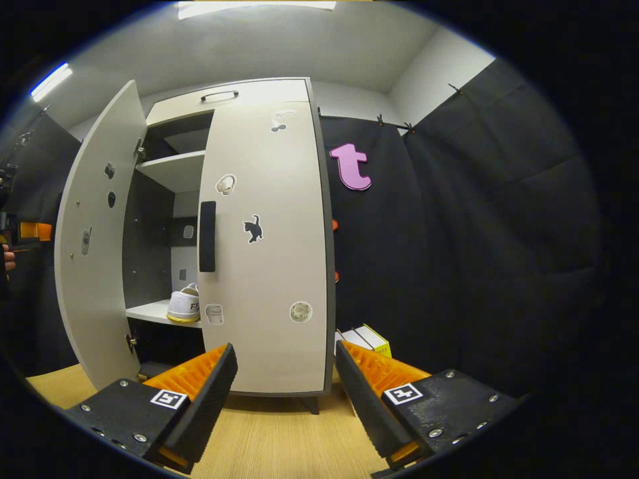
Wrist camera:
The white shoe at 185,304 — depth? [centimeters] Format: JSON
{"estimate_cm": 36.4}
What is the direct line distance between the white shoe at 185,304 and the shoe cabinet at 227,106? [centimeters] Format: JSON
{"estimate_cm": 57.1}
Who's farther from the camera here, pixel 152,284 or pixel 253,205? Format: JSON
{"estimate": "pixel 152,284"}
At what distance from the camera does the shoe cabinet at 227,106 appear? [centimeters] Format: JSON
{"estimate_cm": 42.1}
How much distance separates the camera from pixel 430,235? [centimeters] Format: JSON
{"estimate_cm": 89.6}
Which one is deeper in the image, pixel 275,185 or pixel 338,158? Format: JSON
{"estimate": "pixel 338,158"}
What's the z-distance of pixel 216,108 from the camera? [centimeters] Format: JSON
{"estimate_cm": 41.9}
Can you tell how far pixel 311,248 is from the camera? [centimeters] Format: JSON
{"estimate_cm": 38.9}
